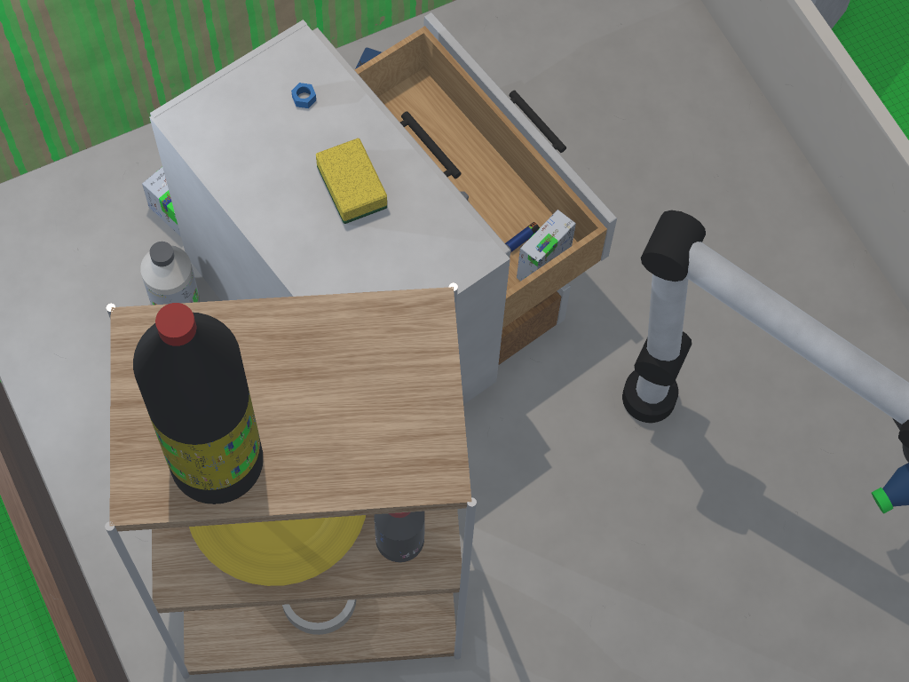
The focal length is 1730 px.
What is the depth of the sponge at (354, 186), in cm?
204.9
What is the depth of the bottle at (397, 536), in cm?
183.8
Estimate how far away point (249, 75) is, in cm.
206.6
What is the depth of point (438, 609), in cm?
215.2
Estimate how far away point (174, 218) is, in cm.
233.4
